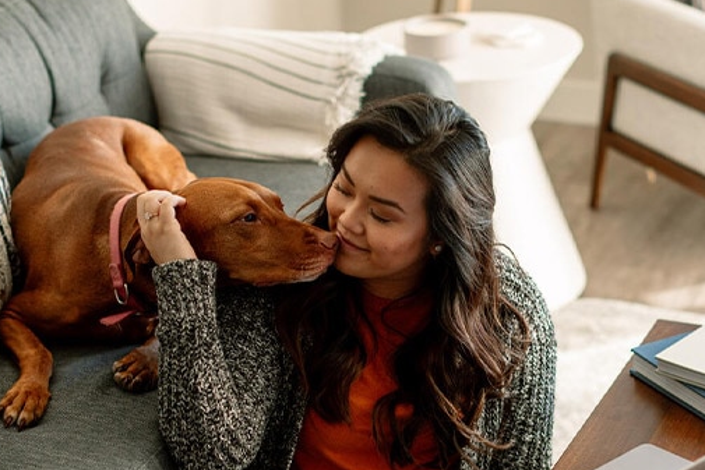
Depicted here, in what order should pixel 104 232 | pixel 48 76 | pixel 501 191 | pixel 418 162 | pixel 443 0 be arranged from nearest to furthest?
pixel 418 162 < pixel 104 232 < pixel 48 76 < pixel 501 191 < pixel 443 0

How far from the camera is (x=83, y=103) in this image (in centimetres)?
245

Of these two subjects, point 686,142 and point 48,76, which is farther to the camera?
point 686,142

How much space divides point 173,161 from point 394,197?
957mm

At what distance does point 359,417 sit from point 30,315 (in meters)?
0.63

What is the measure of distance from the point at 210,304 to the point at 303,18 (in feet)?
9.38

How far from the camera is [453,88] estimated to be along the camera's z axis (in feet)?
8.49

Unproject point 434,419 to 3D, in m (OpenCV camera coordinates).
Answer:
(0.11, 0.24, 1.55)

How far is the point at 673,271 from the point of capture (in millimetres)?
3119

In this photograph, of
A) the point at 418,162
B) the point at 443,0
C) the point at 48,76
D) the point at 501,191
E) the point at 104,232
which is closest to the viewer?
the point at 418,162

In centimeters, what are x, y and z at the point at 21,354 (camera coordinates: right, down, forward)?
(-51, 18, 181)

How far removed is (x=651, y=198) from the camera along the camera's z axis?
3.55 metres

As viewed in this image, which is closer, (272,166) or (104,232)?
(104,232)

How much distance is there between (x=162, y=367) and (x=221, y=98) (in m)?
1.20

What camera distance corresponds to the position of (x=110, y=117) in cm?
233

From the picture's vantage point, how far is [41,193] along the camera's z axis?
204 centimetres

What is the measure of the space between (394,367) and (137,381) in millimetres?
404

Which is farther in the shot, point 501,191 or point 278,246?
point 501,191

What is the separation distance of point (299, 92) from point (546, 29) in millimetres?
885

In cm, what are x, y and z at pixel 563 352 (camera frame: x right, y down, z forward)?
(48, 27, 278)

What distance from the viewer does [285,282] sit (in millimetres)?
1601

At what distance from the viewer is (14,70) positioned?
2.24 meters

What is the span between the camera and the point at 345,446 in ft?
5.21
